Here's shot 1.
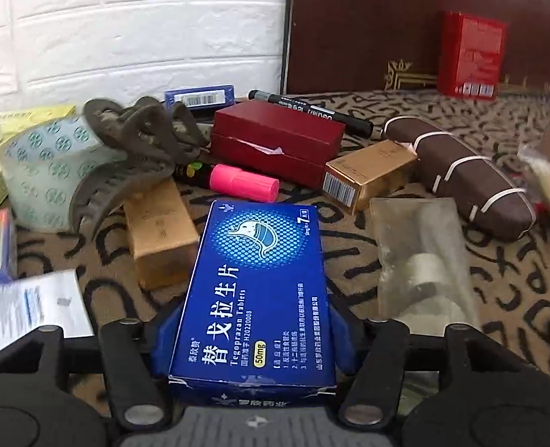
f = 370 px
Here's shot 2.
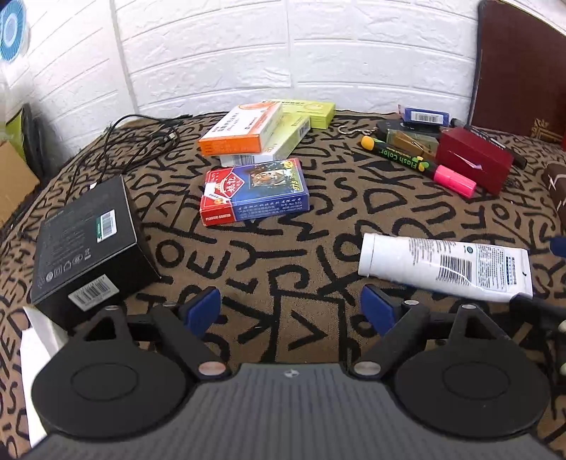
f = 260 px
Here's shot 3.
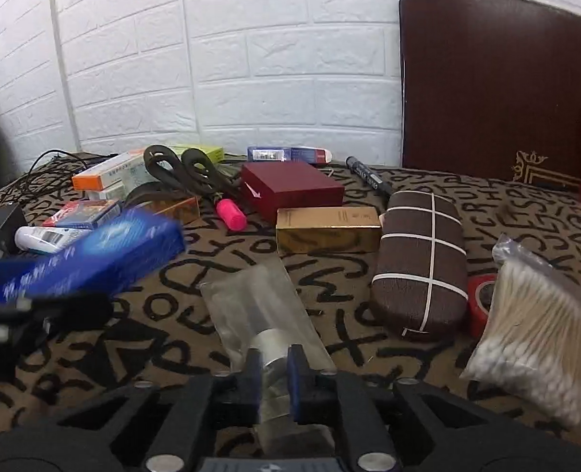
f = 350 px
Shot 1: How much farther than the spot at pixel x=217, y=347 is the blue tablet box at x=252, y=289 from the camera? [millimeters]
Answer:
approx. 20 millimetres
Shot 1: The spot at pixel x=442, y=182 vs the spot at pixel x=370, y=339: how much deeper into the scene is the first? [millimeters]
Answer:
approx. 150 millimetres
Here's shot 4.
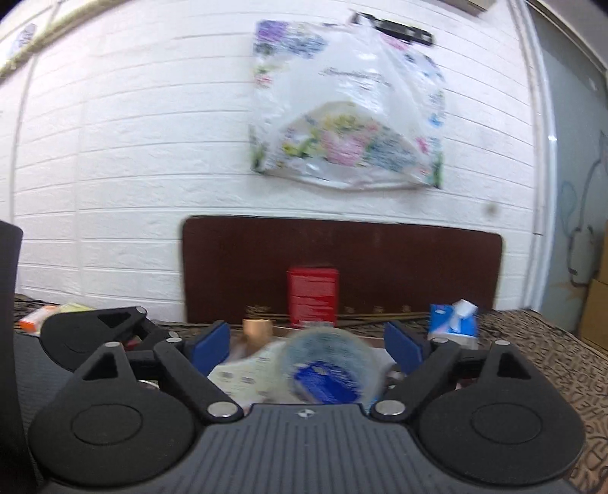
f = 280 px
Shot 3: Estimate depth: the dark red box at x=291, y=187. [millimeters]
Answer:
approx. 265 millimetres
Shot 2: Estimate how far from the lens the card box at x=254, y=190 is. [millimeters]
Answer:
approx. 159 millimetres
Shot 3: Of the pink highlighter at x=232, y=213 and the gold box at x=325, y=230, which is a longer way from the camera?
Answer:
the pink highlighter
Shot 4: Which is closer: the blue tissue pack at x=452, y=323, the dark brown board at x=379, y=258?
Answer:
the blue tissue pack
